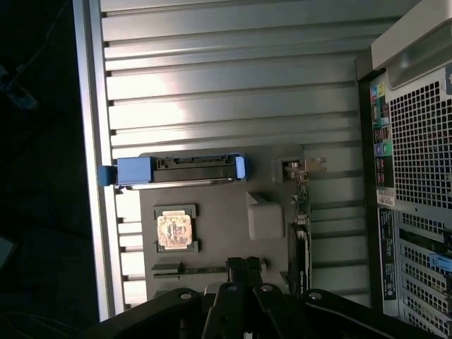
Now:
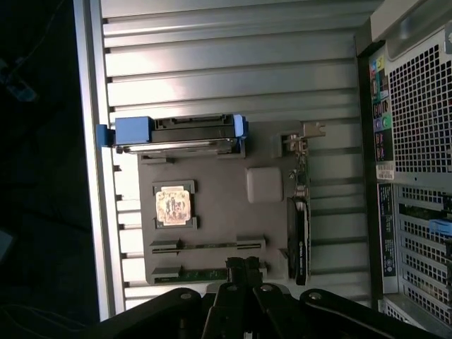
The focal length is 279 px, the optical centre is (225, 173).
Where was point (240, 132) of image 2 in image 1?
[242, 174]
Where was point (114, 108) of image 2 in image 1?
[115, 131]
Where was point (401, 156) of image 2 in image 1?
[402, 185]
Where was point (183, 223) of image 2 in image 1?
[185, 247]
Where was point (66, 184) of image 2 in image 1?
[67, 191]
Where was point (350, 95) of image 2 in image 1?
[351, 119]
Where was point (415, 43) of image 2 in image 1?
[416, 76]
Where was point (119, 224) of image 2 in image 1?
[120, 247]
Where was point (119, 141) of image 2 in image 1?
[121, 181]
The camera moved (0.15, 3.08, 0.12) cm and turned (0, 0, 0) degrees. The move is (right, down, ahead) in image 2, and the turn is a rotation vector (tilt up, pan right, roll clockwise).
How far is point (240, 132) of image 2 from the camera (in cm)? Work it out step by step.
Match in image 1: (242, 174)
Lens distortion: small
With the camera's turn undone = (242, 174) rotated by (0, 0, 0) degrees = (242, 174)
Shift in y = 174 − 132 = 42 px
Pixels from centre = 174 − 173 = 1 px
Depth = (focal length × move down − pixels from centre × move ahead) ÷ shift = (279 × 3.08 − 1 × 0.12) ÷ 42 = (859.32 − 0.12) ÷ 42 = 859.2 ÷ 42 = 20.5 cm
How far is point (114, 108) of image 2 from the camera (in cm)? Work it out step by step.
Match in image 1: (115, 131)
Lens distortion: small
With the camera's turn undone = (115, 131) rotated by (0, 0, 0) degrees = (115, 131)
Shift in y = 131 − 108 = 23 px
Pixels from centre = 131 − 173 = -42 px
Depth = (focal length × move down − pixels from centre × move ahead) ÷ shift = (279 × 3.08 − (-42) × 0.12) ÷ 23 = (859.32 − (-5.04)) ÷ 23 = 864.36 ÷ 23 = 37.6 cm
